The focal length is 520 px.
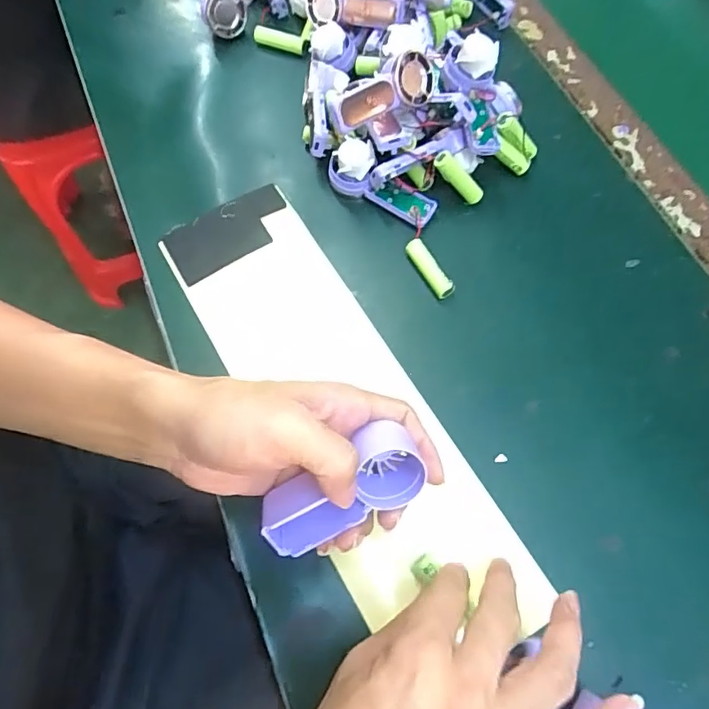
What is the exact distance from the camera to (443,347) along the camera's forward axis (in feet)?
1.273

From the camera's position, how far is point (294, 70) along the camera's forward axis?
0.503m

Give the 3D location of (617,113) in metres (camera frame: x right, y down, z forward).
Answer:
(0.231, -0.211, 0.457)

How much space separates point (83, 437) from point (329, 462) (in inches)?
5.94

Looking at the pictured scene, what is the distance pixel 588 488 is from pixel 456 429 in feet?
0.309

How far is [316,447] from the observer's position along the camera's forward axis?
23.6 centimetres

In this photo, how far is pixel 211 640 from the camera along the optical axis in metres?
0.435

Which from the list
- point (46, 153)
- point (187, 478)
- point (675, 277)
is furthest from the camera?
point (46, 153)

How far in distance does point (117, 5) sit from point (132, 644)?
623 mm

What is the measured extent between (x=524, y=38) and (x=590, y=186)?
0.181 m

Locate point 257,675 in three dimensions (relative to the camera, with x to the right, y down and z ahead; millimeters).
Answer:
(-80, 264, 429)

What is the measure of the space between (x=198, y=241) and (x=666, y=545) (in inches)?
15.68

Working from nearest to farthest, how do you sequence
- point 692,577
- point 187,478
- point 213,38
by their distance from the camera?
point 187,478, point 692,577, point 213,38

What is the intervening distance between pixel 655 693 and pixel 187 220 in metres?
0.458

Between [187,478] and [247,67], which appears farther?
[247,67]

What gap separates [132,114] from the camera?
0.521 metres

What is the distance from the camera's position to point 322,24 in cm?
47.2

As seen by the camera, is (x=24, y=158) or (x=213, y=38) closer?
(x=213, y=38)

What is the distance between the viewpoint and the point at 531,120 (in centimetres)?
44.8

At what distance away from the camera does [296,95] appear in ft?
1.579

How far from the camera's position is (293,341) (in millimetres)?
390

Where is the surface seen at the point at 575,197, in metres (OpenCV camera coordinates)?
(0.181, -0.129, 0.427)

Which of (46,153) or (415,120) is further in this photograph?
(46,153)
